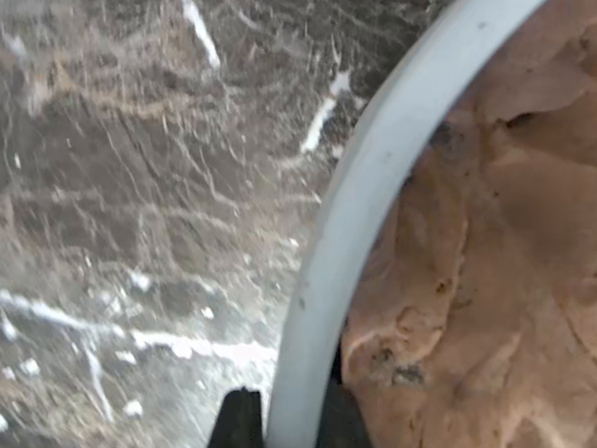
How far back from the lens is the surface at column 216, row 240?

~256 millimeters

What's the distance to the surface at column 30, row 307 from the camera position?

~269 millimeters

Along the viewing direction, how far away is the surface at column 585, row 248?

~116 millimeters

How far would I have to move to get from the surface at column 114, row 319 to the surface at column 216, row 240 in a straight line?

~60 millimeters

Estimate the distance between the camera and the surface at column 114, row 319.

~267 millimeters

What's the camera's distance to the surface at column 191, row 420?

~272 millimeters

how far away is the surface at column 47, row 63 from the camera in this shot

~247 millimeters

